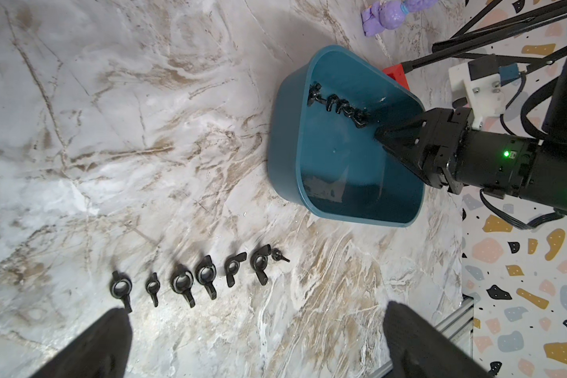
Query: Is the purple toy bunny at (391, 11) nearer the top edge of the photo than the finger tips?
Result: yes
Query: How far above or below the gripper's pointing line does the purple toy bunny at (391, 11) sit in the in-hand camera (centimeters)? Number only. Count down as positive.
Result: -10.5
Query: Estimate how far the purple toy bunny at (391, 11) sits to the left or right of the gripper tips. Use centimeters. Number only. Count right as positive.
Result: +17.7
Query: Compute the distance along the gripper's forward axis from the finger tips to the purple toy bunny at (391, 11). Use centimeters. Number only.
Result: 33.8
